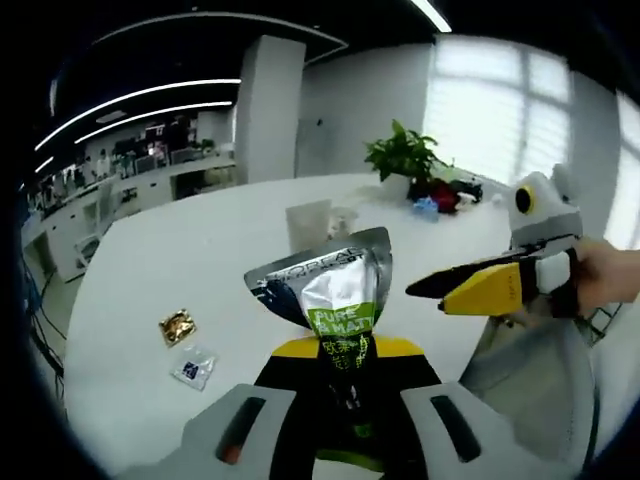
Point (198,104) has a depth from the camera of 3.258 m.
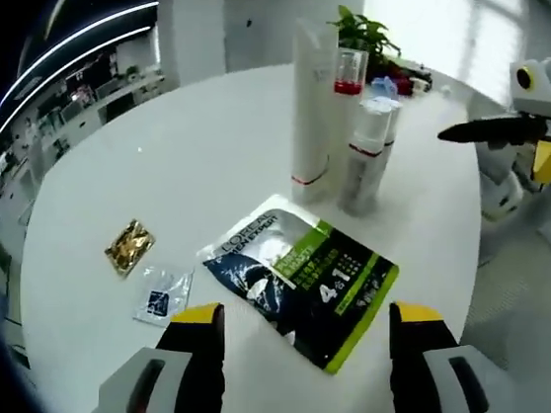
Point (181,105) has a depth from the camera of 0.580 m.
